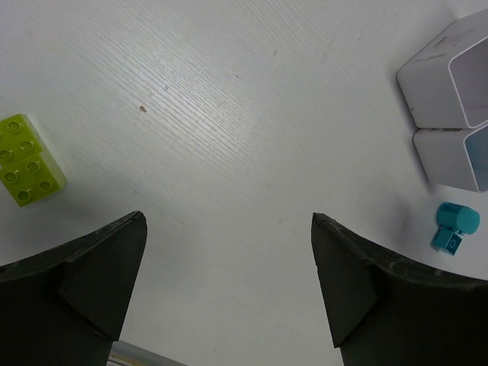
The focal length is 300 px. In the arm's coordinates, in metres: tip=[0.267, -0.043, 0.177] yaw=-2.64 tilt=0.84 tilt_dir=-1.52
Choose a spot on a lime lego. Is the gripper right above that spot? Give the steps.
Lime lego: at (29, 159)
Where the gripper would land: (162, 180)
Gap right in the image ≈ -0.104 m
Gap up in the image ≈ 0.025 m
Image right, in the arm's axes = (cos(yaw), sin(yaw)) = (cos(-2.64), sin(-2.64)) = (-0.877, -0.481)
Image up, in the arm's axes = (-sin(yaw), cos(yaw)) = (0.481, -0.877)
Move = gap right * image right + gap up * image up = -0.104 * (-0.877, -0.481) + 0.025 * (0.481, -0.877) = (0.103, 0.028) m
Target = tip + move = (0.267, -0.043) + (0.103, 0.028) = (0.370, -0.015) m
Length of the move = sqrt(0.103^2 + 0.028^2) = 0.107 m
Lined up (within 0.02 m)? 0.107 >= 0.02, so no
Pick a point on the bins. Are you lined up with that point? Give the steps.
Bins: at (438, 83)
Where the gripper would land: (162, 180)
Gap right in the image ≈ 0.312 m
Gap up in the image ≈ 0.106 m
Image right, in the arm's axes = (cos(yaw), sin(yaw)) = (cos(-2.64), sin(-2.64)) = (-0.877, -0.481)
Image up, in the arm's axes = (-sin(yaw), cos(yaw)) = (0.481, -0.877)
Move = gap right * image right + gap up * image up = 0.312 * (-0.877, -0.481) + 0.106 * (0.481, -0.877) = (-0.223, -0.243) m
Target = tip + move = (0.267, -0.043) + (-0.223, -0.243) = (0.044, -0.286) m
Length of the move = sqrt((-0.223)^2 + (-0.243)^2) = 0.330 m
Lined up (within 0.02 m)? 0.330 >= 0.02, so no
